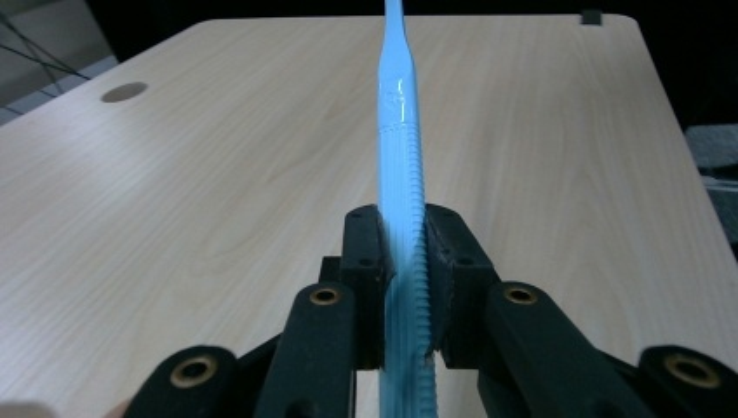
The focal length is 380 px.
Need depth of point (590, 87) from the camera. I need it in cm. Number only. 31.4
How far into the scene is point (254, 86), counting from the camera? I need it in cm. Number only. 39.0
Looking at this photo, what's the depth of point (183, 246)? I need it in cm. Number only. 22.6
What is the distance between point (133, 370) and point (476, 265), measured point to point? I need it in cm. Number only. 17.2
Need depth of point (145, 232) from the camera. I need it in cm. Number only. 24.0
Find the real distance, not the image one, between point (596, 330) and point (183, 246). I need it in cm. Number only. 22.1
Work out how far point (596, 330) is from the camera's viewpoint. I need it in cm. Number only. 16.1
